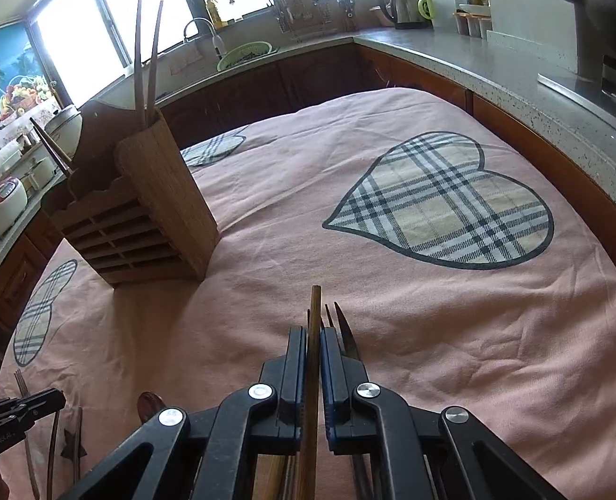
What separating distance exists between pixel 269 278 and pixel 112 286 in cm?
20.5

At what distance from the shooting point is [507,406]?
0.107m

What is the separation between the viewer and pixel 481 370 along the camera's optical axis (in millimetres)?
128

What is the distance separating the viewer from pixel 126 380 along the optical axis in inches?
7.37

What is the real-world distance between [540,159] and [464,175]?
129 millimetres

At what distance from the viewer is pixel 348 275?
0.205 metres

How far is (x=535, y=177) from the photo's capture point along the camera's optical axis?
21.3 centimetres

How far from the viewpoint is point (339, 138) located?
0.354 metres

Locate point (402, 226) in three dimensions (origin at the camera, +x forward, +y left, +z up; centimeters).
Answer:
(22.1, -7.5, 1.9)

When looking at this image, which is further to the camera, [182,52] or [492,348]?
[182,52]

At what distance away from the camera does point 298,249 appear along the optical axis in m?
0.238

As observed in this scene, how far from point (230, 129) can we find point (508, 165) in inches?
51.61

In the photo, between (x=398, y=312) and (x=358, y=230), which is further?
(x=358, y=230)

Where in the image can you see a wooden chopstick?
[313,308]

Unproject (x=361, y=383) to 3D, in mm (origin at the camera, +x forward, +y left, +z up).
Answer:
(78, -16, -39)

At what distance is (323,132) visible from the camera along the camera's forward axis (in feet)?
1.264

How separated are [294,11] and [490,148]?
151.5 centimetres

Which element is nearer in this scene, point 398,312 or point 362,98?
point 398,312
